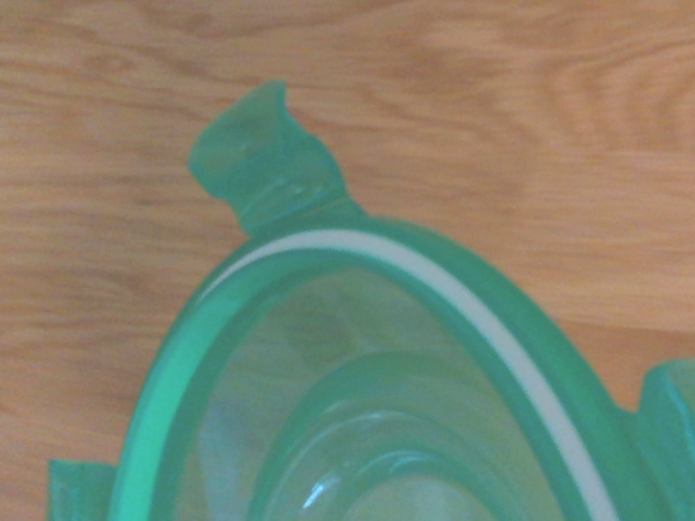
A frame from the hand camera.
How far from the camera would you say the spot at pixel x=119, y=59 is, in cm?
About 34.9 centimeters

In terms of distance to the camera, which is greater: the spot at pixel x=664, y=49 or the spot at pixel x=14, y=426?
The spot at pixel x=14, y=426

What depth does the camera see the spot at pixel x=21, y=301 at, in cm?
About 34.5 centimeters

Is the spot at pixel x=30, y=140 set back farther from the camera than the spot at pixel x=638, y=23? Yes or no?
Yes

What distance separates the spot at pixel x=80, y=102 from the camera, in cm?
About 35.1 centimeters

